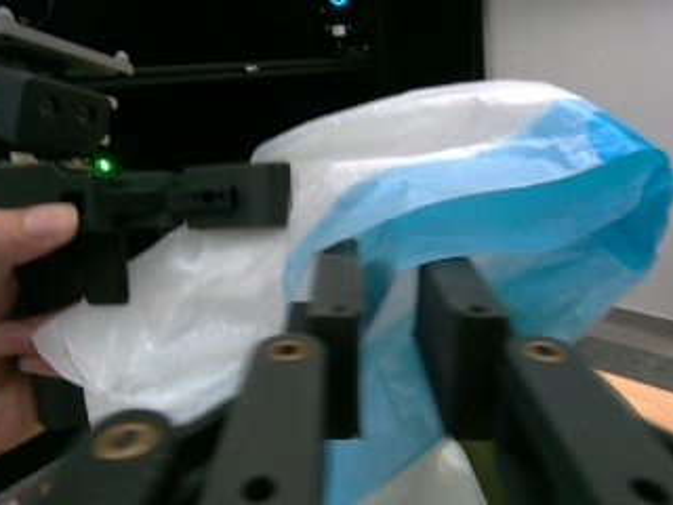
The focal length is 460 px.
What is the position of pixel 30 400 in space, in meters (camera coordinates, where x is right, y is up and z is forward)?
(-0.130, -0.063, 0.197)

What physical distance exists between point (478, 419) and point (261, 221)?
10.6 cm

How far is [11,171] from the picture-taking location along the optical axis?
16.6 centimetres

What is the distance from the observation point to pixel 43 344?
175 mm

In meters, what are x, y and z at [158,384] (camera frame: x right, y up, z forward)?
(-0.064, -0.047, 0.166)

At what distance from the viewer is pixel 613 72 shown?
1499 mm

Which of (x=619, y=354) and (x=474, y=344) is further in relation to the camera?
(x=619, y=354)

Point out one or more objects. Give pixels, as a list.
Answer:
- blue film (535, 190)

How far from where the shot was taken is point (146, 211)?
16.7 centimetres

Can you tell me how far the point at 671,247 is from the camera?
154.2 cm

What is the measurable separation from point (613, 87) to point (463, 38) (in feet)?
1.855

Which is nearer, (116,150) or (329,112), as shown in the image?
(116,150)

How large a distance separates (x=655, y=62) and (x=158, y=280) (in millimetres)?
1753

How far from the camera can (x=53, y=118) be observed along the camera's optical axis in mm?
189

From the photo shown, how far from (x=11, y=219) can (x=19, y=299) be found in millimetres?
43

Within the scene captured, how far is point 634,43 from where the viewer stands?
1433 millimetres

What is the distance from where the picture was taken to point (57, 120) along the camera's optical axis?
0.191m

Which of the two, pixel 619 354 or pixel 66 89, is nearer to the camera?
pixel 66 89
